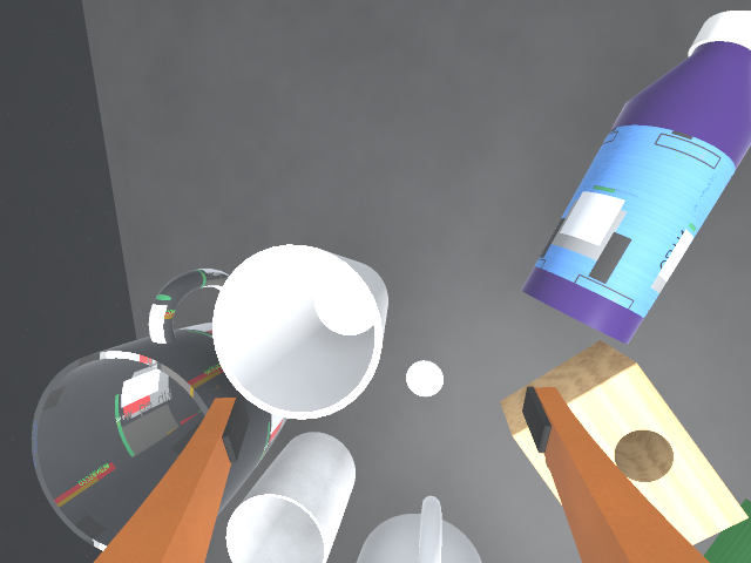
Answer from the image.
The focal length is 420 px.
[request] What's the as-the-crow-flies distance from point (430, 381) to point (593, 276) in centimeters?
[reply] 11.8
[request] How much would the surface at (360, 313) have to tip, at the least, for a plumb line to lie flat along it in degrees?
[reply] 90
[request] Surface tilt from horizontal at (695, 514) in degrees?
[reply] 0
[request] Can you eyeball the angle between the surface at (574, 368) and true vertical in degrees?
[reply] 0
